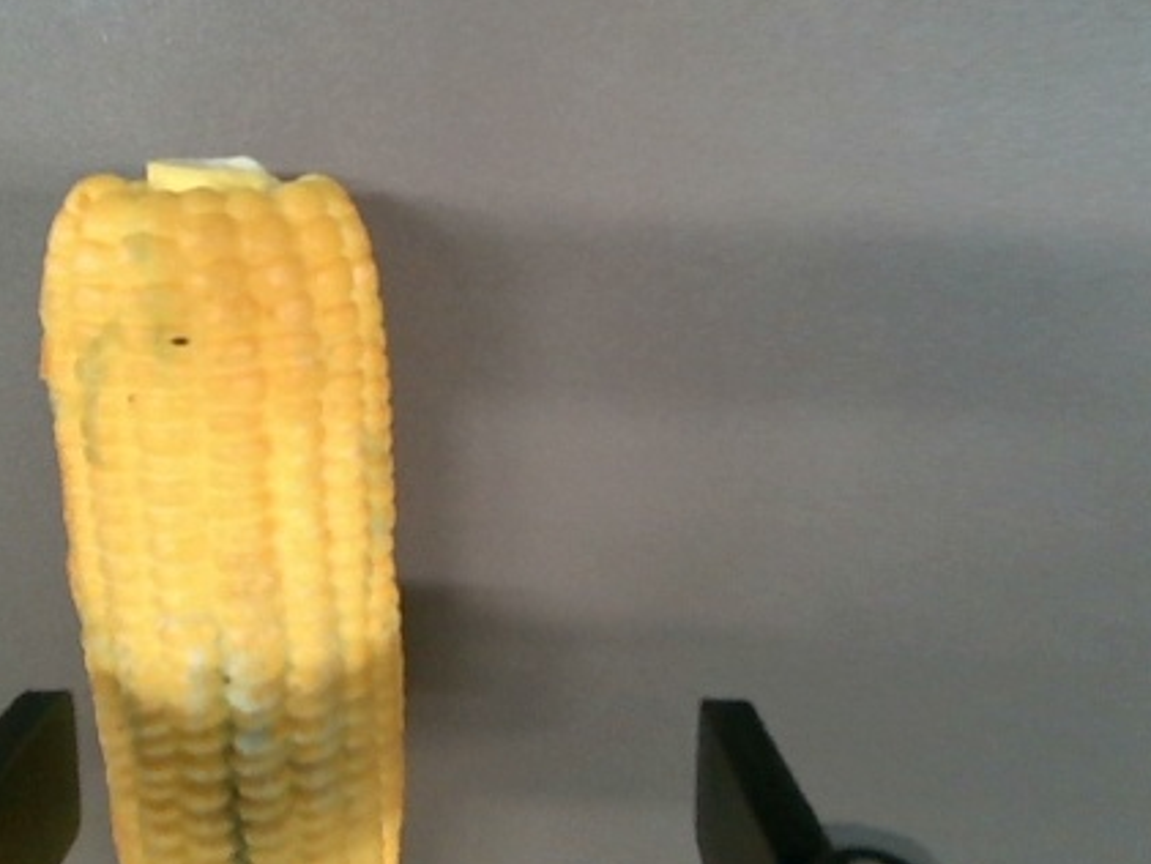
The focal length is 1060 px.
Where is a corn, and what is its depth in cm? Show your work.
Pixel: (225, 583)
Opposite edges: (68, 584), (396, 569)
Apparent size = √((396 - 68)² + (584 - 569)²) = 328 px
True size ≈ 4.6 cm
Depth = focal length · true size / apparent size = 1060 · 4.6 / 328 = 14.9 cm
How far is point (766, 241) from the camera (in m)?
0.177
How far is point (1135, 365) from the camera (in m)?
0.182
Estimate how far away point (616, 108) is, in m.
0.173
